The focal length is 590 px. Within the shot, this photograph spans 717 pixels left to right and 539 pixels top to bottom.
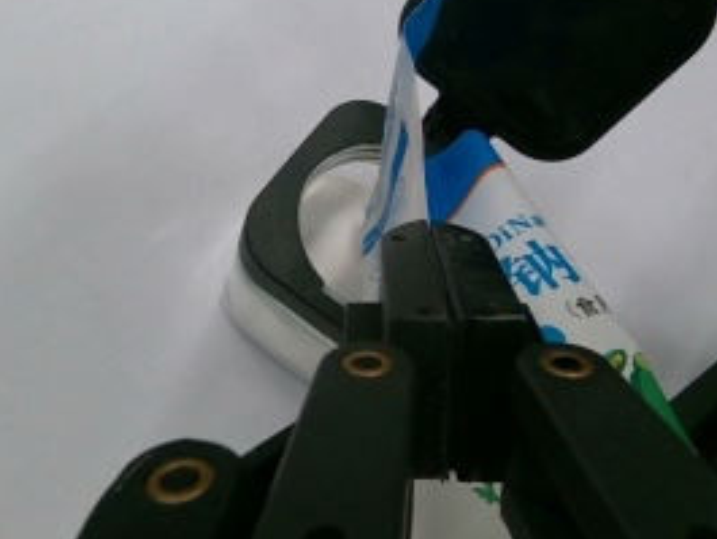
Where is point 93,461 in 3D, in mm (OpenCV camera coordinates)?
(-95, 69, 212)

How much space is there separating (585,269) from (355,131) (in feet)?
0.555

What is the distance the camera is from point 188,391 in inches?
8.97

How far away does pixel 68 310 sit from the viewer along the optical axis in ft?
0.738

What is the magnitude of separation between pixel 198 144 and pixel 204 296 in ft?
0.228

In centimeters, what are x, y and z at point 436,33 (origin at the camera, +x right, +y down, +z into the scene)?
(2.4, -7.3, 18.0)

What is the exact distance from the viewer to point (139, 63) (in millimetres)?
265

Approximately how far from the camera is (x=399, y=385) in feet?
0.235

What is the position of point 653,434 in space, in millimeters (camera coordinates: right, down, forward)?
(31, 18, 62)

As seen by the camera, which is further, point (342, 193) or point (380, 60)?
point (380, 60)

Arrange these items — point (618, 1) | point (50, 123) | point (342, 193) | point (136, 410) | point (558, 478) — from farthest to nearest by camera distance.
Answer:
1. point (50, 123)
2. point (136, 410)
3. point (342, 193)
4. point (618, 1)
5. point (558, 478)

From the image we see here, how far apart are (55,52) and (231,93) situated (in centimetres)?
7.6

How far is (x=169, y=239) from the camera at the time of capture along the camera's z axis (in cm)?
24.4

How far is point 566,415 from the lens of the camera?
0.065m

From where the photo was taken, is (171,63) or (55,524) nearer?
(55,524)

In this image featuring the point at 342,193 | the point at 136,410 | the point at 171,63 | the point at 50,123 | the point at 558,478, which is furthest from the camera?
the point at 171,63

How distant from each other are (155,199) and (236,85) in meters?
0.069

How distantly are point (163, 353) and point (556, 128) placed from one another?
165mm

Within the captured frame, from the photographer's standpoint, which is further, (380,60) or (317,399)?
(380,60)

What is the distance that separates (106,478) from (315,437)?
18.0 cm

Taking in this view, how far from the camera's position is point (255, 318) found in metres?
0.213

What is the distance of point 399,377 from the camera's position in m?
0.073

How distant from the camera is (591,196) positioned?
319 millimetres
